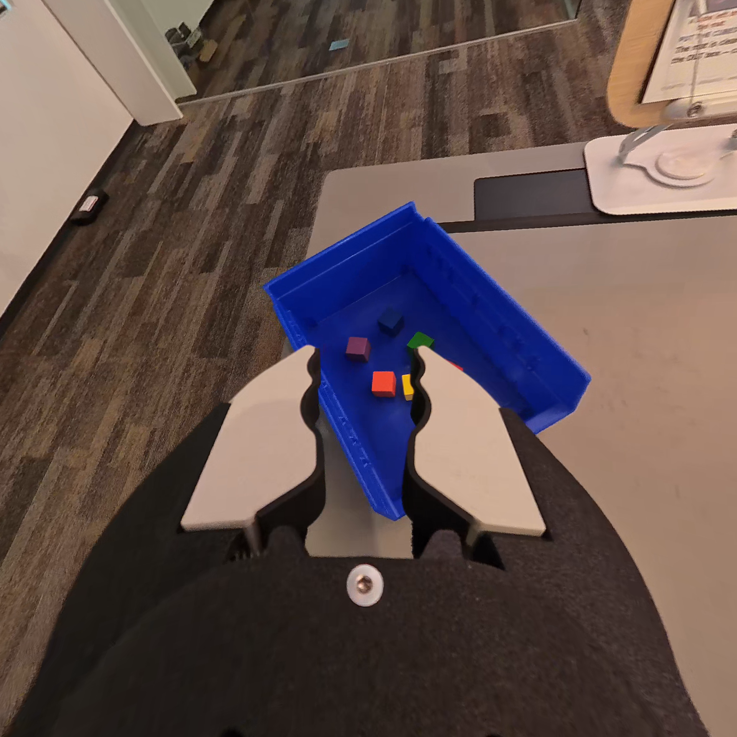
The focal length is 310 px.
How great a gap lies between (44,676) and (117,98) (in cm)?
361.3

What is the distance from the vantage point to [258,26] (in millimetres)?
2901

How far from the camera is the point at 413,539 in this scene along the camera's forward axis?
1.056 ft

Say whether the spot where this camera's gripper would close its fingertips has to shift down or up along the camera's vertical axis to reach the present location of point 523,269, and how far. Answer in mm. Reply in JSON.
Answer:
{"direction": "up", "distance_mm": 130}

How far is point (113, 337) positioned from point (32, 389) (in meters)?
0.455

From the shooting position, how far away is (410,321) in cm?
42.7

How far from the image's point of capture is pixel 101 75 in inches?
87.11

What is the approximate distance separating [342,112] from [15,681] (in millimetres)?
3018

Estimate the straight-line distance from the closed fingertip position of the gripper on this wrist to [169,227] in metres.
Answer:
2.254

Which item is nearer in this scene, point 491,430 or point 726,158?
point 491,430

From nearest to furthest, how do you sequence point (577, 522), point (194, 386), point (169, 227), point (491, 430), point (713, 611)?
point (577, 522) < point (491, 430) < point (713, 611) < point (194, 386) < point (169, 227)

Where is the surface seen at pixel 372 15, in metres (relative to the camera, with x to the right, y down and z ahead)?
(0.030, -2.869, 2.513)

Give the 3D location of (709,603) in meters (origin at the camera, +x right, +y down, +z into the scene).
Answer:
(0.289, 0.199, 0.262)

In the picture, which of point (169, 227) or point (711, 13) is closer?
point (711, 13)

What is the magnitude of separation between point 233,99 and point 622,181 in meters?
3.005

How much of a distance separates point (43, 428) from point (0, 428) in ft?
0.868

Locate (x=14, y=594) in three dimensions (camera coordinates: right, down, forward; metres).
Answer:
(-1.287, 0.820, 1.123)

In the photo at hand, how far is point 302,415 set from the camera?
0.291 feet

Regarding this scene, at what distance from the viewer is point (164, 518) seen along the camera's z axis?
0.062 m

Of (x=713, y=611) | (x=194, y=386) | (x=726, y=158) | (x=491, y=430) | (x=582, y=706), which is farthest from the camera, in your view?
(x=194, y=386)

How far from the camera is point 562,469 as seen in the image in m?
0.075

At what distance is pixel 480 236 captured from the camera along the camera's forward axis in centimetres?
46.5

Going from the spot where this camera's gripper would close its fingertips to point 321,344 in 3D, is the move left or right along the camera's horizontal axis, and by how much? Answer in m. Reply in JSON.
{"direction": "left", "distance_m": 0.067}

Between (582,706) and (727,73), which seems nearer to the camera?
(582,706)

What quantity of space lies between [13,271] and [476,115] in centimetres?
279.6

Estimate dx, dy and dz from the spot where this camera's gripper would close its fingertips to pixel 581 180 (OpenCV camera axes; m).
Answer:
(0.326, -0.279, 0.327)

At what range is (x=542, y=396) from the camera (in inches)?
12.70
